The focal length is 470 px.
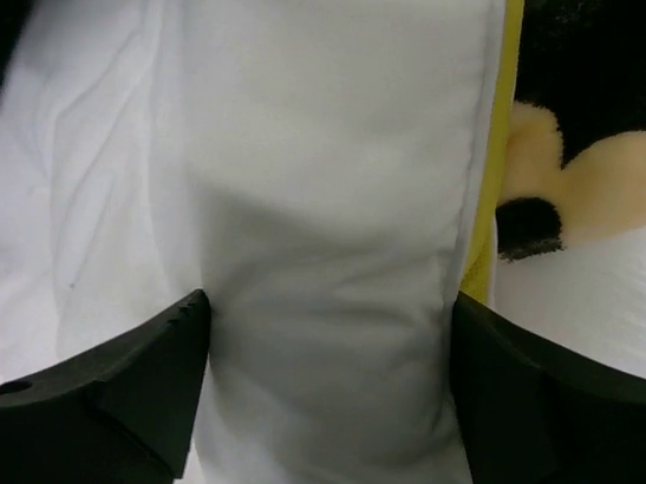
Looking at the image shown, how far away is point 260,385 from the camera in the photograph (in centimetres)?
14.1

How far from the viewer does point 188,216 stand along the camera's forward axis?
0.154 metres

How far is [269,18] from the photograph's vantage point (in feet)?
0.447

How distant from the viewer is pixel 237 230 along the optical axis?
141 mm

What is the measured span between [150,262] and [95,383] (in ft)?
0.370

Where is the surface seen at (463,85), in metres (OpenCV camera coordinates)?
(0.040, -0.045, 0.130)

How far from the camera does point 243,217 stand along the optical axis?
0.139 meters

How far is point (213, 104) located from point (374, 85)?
0.053 m

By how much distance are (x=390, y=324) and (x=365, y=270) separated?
0.053ft

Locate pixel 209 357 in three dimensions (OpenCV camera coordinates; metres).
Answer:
(-0.037, 0.037, 0.150)

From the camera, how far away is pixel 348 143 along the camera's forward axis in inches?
5.25

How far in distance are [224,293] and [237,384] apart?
0.028m

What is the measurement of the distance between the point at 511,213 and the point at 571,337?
0.051m

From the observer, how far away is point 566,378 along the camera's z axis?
76 millimetres

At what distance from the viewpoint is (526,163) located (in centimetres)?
16.6

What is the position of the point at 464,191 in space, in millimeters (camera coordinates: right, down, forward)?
(40, -14, 131)

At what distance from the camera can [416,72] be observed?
0.130m

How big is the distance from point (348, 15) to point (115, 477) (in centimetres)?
12.4
